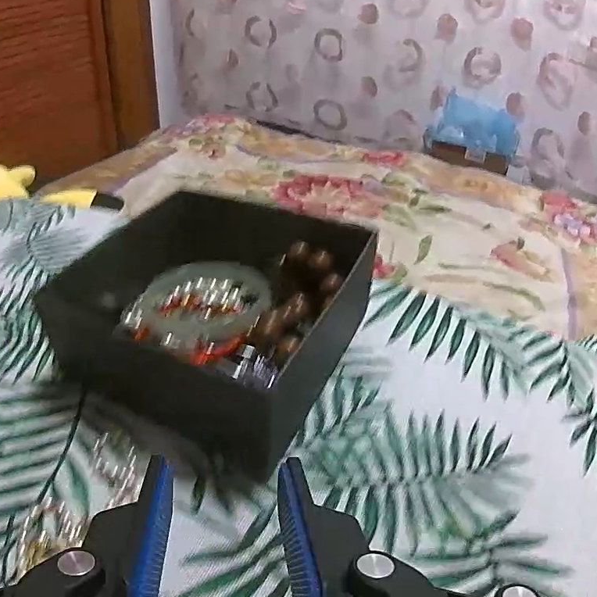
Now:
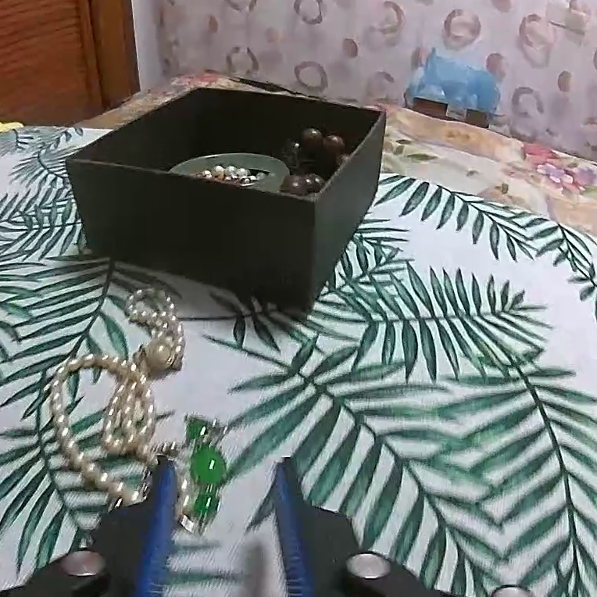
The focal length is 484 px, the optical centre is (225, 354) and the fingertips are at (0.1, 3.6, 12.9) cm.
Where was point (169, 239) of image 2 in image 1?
[133, 388]
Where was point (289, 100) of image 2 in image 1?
[277, 209]
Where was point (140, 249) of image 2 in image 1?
[108, 388]
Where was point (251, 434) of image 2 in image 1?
out of view
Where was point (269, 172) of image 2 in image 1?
[249, 298]
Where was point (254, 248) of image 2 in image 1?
[214, 414]
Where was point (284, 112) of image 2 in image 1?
[270, 222]
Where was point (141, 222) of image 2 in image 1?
[107, 363]
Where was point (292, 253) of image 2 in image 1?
[252, 426]
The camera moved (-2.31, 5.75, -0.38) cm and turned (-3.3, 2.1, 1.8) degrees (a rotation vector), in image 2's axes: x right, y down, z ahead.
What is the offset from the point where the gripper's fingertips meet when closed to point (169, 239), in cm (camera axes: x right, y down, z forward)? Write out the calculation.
Match in image 1: (133, 388)
Lens distortion: small
Corrected for the turn = (133, 388) rotated by (3.3, -2.1, -1.8) degrees = (115, 363)
Parallax in y = 363 - 239 = 124 px
Pixels from centre = 363 - 354 = 9 px
Depth = (focal length * move down - pixels from centre * move ahead) / parallax = (484 * 5.75 - 9 * (-0.38)) / 124 = (2783 - (-3.42)) / 124 = 2786.42 / 124 = 22.5 cm
Right of the camera: about -2.7 cm
Down from the camera: about -5.5 cm
From the fingertips = (right, down, depth) - fingertips = (-2.7, -5.5, 22.5) - (0.1, 3.6, 12.9) = (-2.8, -9.1, 9.6) cm
If I closed now, would that point be between the fingertips? no
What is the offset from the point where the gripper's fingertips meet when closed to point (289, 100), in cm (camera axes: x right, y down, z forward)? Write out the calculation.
Match in image 1: (277, 209)
Lens distortion: too large to triangulate
Estimated depth: about 26.2 cm
Right of the camera: about 3.9 cm
Down from the camera: about -15.4 cm
From the fingertips = (right, down, depth) - fingertips = (3.9, -15.4, 26.2) - (0.1, 3.6, 12.9) = (3.8, -19.0, 13.3) cm
If I closed now, would that point be between the fingertips? no
